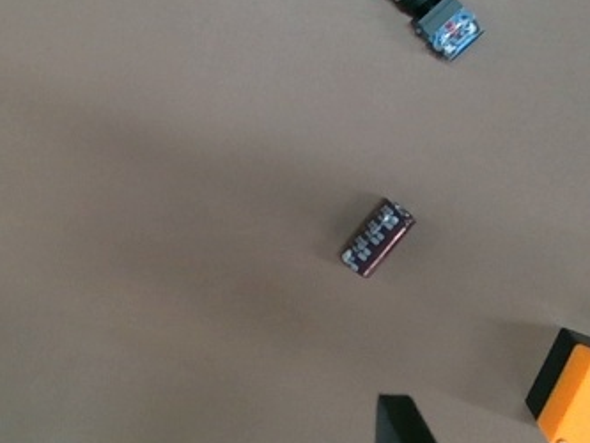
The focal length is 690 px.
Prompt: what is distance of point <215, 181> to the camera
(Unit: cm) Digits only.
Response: 57.0

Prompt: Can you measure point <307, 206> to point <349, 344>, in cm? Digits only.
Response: 12.8

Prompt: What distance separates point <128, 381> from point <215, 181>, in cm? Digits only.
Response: 20.3

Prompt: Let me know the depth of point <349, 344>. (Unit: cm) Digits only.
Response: 60.9

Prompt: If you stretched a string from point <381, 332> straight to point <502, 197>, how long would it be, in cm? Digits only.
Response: 15.1

